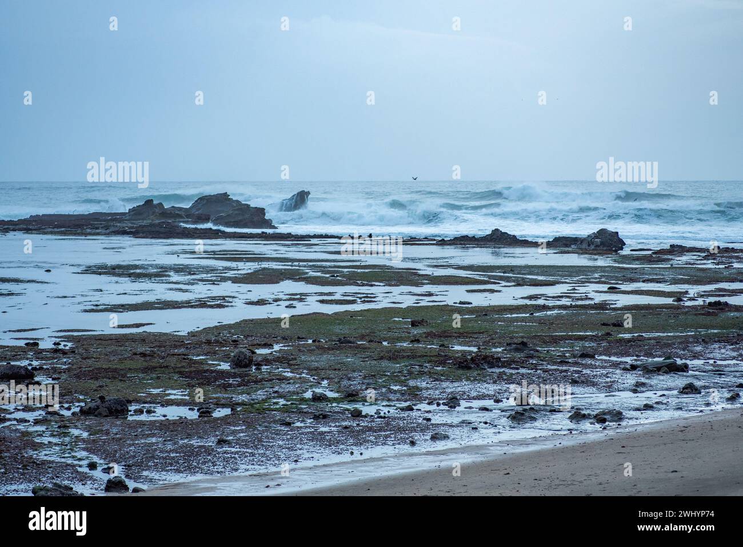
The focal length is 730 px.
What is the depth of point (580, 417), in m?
11.73
